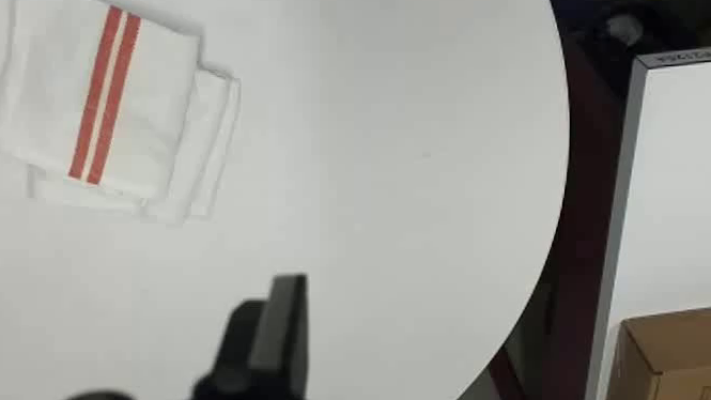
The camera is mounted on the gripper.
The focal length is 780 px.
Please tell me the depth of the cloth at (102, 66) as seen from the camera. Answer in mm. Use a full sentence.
The estimated depth of the cloth at (102, 66) from the camera is 596 mm.
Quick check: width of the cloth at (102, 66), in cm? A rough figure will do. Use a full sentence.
Measured across, the cloth at (102, 66) comes to 14 cm.
